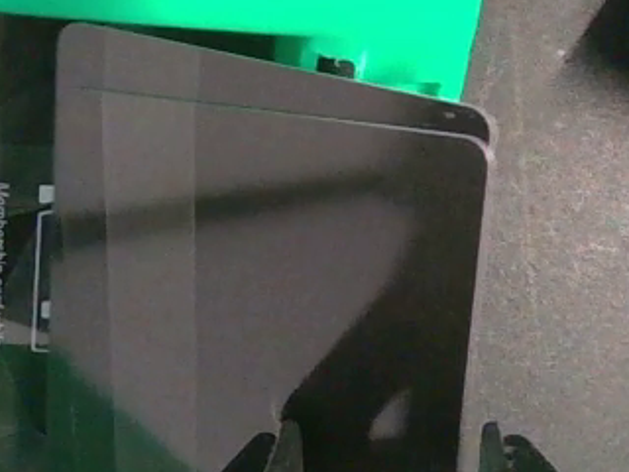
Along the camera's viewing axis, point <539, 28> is 12.9 cm out.
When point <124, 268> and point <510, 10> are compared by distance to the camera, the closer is point <124, 268>.
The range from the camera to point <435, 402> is 9.1 cm.
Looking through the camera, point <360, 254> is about 8.8 cm away.
